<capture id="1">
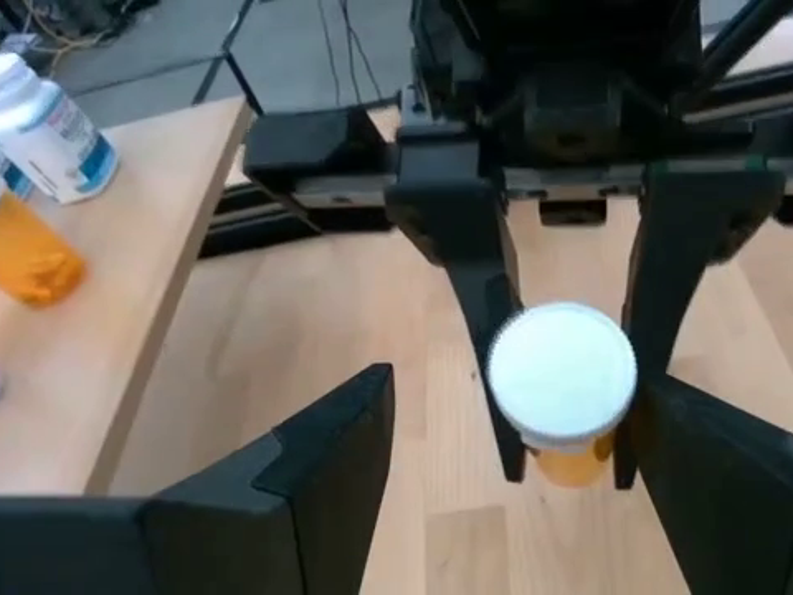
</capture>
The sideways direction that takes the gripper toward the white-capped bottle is left.
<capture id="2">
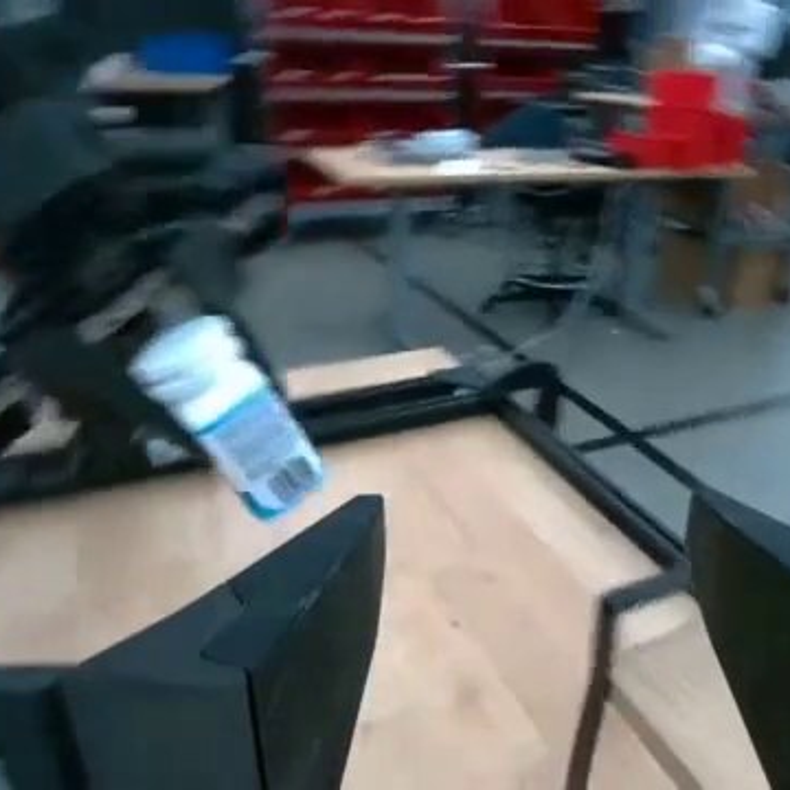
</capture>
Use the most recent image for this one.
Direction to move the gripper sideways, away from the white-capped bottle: right.
